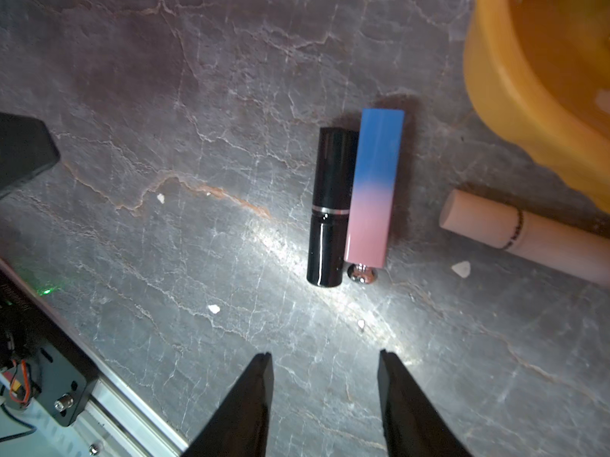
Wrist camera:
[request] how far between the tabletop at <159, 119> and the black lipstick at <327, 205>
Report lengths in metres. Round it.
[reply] 0.13
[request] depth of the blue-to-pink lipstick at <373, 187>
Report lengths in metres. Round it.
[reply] 0.12
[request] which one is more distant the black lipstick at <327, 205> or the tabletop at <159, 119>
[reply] tabletop
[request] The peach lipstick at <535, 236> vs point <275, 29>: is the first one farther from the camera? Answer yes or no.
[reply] No
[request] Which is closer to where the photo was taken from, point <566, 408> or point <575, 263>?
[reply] point <575, 263>
